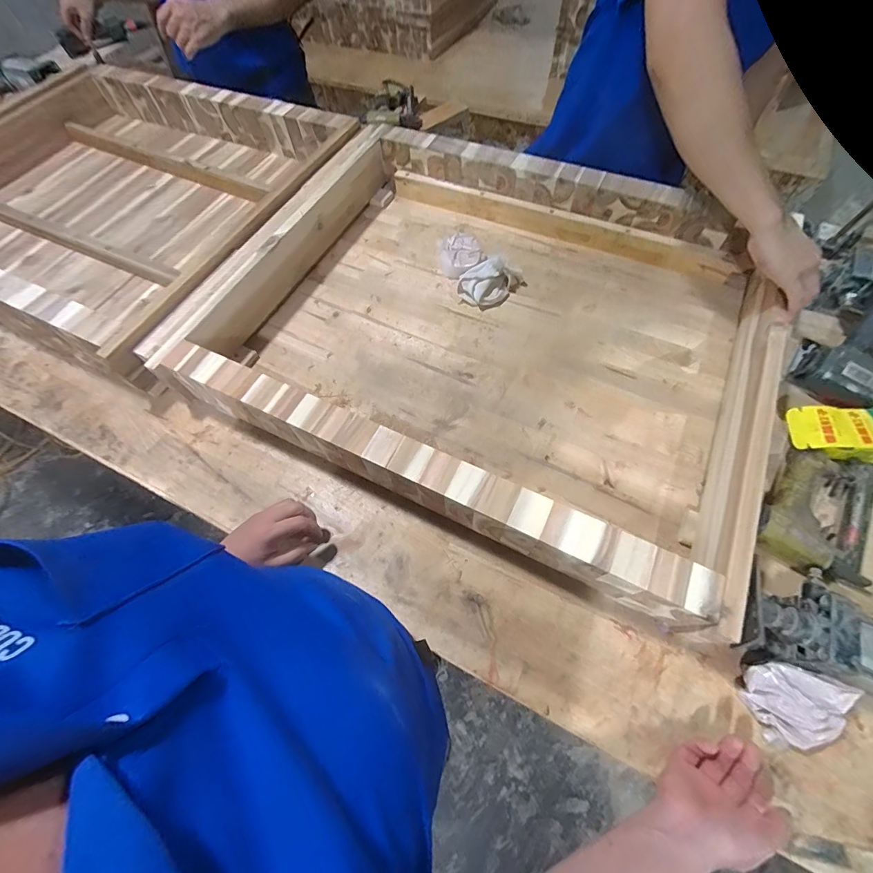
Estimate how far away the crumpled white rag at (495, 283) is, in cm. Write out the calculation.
Opposite edges: (462, 301), (512, 267)
True span ≈ 11.3 cm
Span in the image = √((512 - 462)² + (301 - 267)²) = 60 px
Focal length ≈ 400 px
Depth = focal length · true span / span in the image = 400 · 11.3 / 60 = 75.3 cm
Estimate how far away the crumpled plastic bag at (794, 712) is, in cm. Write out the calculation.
Opposite edges: (740, 689), (846, 726)
True span ≈ 12.2 cm
Span in the image = √((846 - 740)² + (726 - 689)²) = 112 px
Depth = focal length · true span / span in the image = 400 · 12.2 / 112 = 43.6 cm
